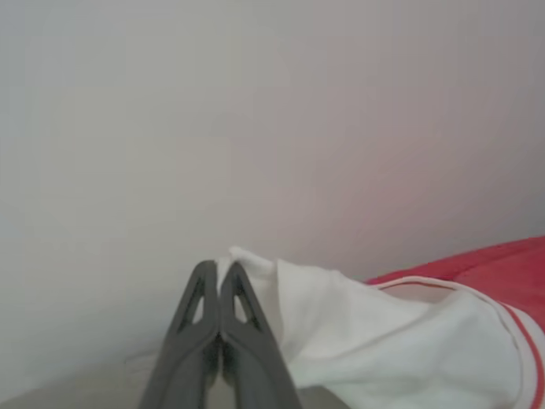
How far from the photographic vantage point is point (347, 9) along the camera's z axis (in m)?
0.27

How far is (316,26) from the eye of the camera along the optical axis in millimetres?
271

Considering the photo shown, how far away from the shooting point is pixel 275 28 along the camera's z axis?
0.870 feet

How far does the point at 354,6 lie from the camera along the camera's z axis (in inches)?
10.61
